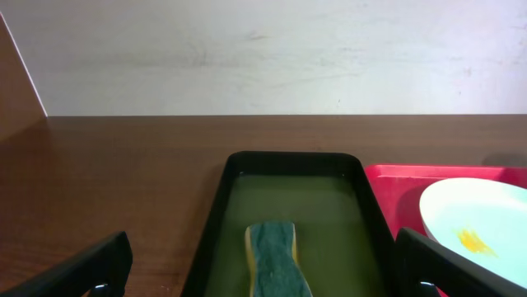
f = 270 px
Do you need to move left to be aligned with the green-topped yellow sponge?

no

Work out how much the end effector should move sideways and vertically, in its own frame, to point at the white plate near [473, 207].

The gripper should go 26.9 cm to the right and 14.5 cm down.

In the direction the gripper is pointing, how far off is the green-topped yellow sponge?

It's 9.1 cm.

